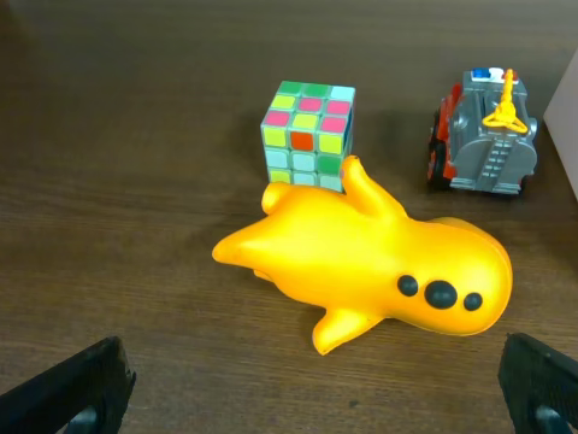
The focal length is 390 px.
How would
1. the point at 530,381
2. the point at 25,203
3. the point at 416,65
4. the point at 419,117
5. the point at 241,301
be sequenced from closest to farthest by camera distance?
the point at 530,381 < the point at 241,301 < the point at 25,203 < the point at 419,117 < the point at 416,65

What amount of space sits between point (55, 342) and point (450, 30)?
0.481 metres

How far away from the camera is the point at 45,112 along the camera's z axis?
15.18 inches

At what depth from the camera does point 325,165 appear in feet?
0.879

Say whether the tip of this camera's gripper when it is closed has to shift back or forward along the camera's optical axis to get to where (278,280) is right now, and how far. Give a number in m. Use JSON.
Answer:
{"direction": "forward", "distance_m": 0.111}

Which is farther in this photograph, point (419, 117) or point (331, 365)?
point (419, 117)

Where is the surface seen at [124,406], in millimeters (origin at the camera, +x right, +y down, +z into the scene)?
(-39, 46, 97)

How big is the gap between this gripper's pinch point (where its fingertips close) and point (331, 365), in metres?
0.124

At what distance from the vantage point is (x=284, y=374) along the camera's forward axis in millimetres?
208

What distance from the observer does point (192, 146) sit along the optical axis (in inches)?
13.27

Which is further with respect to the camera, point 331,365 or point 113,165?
point 113,165

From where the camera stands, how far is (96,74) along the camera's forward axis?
427 millimetres

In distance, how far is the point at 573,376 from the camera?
66mm

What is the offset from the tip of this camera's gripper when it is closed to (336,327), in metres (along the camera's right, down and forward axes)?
(0.019, 0.024, 0.110)

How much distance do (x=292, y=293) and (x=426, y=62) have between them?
31.2 cm

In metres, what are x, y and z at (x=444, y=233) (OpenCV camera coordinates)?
(0.076, 0.008, 0.184)

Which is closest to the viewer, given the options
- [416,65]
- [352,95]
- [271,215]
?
[271,215]

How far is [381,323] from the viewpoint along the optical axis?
0.221 metres

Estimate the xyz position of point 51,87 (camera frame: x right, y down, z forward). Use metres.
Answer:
(-0.241, -0.131, 0.414)

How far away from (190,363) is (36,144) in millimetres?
258

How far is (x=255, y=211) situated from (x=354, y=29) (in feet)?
0.968

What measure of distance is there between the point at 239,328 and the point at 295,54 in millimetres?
314

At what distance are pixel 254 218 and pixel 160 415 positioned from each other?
0.435ft

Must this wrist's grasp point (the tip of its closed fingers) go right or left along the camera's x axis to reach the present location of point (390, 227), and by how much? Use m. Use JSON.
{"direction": "right", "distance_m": 0.043}

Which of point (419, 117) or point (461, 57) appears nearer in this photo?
point (419, 117)

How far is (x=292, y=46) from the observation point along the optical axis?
1.440ft

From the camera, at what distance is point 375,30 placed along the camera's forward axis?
17.75 inches
